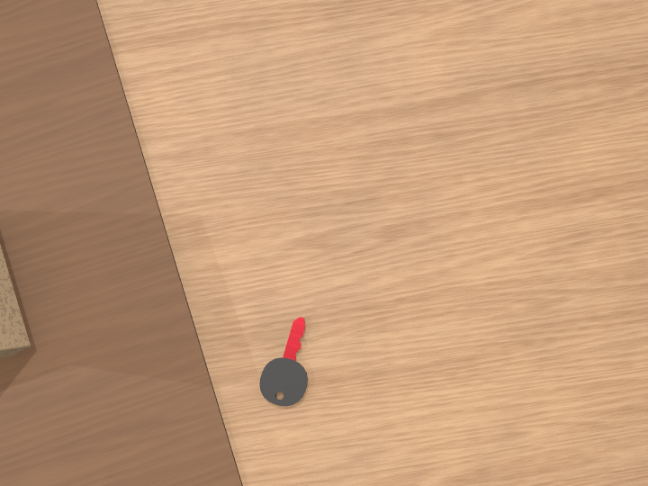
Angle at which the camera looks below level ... 79 degrees
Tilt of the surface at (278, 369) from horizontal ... 0 degrees
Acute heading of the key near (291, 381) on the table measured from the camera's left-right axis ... 74 degrees
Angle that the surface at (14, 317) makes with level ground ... 65 degrees
